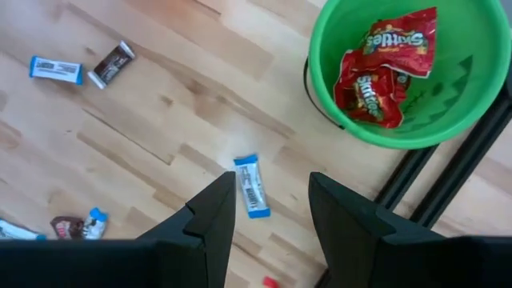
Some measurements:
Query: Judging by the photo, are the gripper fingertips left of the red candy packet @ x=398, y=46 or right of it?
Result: left
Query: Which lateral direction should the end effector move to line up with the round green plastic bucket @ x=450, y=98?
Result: right
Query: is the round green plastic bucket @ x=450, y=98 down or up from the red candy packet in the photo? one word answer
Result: down
